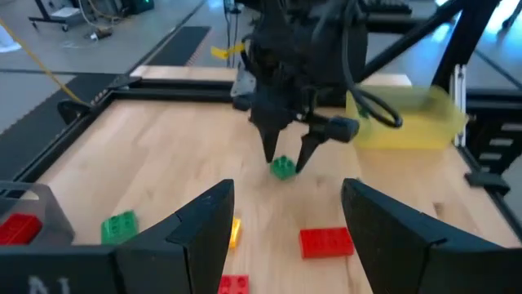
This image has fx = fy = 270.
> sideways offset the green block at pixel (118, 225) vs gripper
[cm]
Looks like 20.1 centimetres to the left.
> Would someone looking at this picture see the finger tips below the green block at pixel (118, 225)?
No.
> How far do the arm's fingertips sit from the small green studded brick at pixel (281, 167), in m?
Around 0.317 metres, I'd say.
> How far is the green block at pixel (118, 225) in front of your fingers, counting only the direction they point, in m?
0.193 metres along the approach axis.
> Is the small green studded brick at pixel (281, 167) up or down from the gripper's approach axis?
Move the gripper down.
